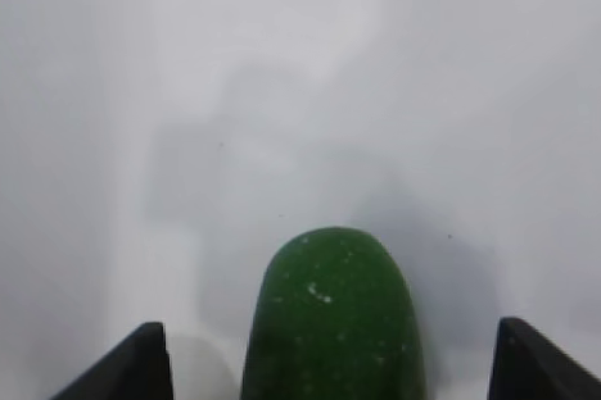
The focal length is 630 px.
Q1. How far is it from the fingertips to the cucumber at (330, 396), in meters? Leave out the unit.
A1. 0.007

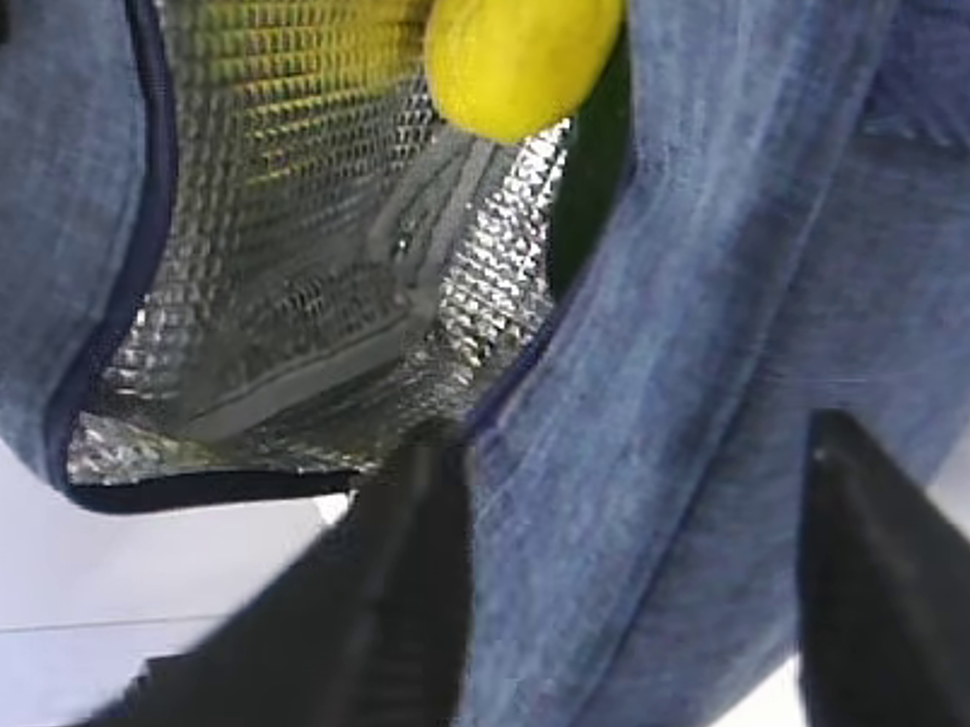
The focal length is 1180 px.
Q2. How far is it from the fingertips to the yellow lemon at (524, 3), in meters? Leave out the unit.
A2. 0.184

